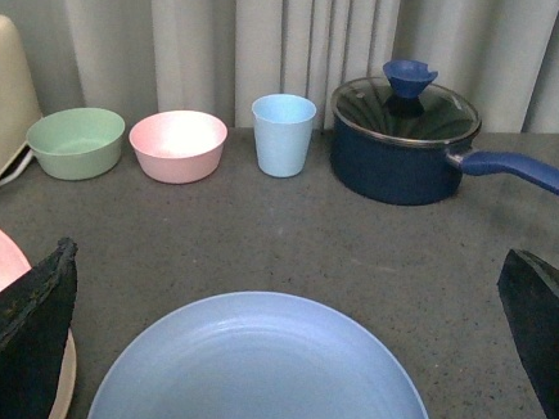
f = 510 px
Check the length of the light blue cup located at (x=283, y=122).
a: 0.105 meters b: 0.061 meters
a
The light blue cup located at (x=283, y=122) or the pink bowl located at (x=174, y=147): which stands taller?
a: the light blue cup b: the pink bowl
a
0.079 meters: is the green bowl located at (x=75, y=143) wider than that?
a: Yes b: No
a
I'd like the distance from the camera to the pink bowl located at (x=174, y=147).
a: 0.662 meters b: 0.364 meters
a
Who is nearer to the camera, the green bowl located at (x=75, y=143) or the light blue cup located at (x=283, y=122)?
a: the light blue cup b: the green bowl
a
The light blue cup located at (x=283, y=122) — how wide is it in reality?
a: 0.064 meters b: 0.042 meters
a
